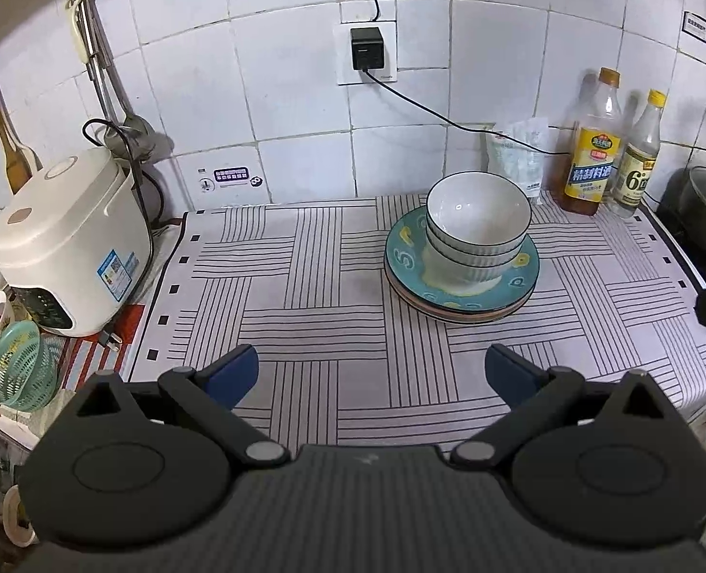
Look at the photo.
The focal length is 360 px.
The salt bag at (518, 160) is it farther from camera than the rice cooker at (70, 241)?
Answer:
yes
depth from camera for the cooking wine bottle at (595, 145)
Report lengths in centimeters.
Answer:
Maybe 43.0 centimeters.
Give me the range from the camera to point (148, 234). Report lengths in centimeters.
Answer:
Maybe 52.0 centimeters.
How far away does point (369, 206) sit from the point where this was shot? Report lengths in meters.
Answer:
Around 0.572 meters.
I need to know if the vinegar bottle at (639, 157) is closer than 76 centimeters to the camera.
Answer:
yes
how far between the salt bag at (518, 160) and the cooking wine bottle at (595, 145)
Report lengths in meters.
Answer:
It comes to 0.133 meters.
